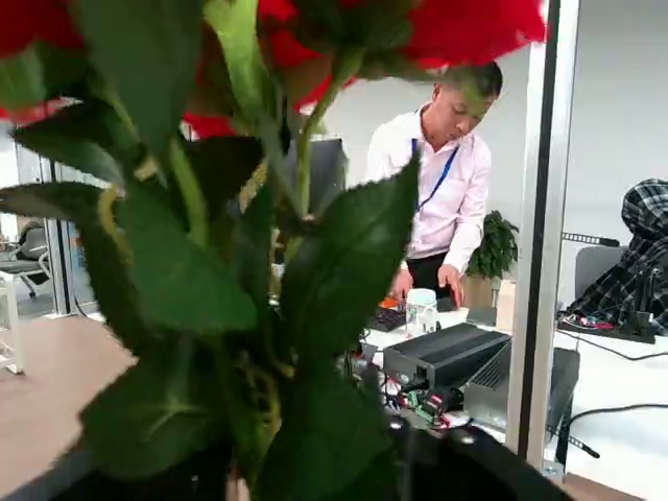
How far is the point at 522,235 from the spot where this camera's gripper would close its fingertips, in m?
0.352

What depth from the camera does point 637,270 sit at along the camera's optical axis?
1.499 m

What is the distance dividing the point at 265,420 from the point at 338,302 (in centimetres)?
2.9

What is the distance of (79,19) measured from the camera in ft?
0.215

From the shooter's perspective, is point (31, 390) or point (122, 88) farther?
point (31, 390)

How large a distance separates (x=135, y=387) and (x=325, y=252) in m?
0.044

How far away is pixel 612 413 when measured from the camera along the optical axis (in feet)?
2.028

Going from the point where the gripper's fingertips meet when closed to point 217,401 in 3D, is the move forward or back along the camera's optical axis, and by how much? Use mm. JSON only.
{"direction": "back", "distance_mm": 76}

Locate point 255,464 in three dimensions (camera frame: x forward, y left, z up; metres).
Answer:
(0.083, 0.017, -0.043)

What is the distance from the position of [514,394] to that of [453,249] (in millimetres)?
874

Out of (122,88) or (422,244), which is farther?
(422,244)

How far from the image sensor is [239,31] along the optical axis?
0.268 ft

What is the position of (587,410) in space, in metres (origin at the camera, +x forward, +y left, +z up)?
(0.624, -0.391, -0.240)

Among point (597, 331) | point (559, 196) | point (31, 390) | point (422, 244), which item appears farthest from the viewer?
point (422, 244)

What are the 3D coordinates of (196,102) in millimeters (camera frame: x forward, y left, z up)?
(88, 30, 34)

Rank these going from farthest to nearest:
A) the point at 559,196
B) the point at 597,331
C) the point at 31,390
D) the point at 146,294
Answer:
the point at 597,331, the point at 31,390, the point at 559,196, the point at 146,294

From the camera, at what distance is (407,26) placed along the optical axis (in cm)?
9.4

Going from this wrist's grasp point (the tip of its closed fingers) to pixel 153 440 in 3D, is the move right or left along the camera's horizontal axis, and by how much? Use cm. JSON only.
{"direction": "left", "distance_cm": 2.5}

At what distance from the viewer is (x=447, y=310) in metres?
1.196

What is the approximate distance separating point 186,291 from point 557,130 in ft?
1.423

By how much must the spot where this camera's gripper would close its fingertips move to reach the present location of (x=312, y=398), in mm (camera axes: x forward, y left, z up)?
(-76, -4, 22)

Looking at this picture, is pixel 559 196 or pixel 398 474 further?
pixel 559 196

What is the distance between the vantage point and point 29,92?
85mm

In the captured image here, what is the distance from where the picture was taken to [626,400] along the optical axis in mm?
657

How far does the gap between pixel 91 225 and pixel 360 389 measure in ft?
0.218

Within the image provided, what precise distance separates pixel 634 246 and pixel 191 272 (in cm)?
196.4

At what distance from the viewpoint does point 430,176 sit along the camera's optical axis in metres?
1.318
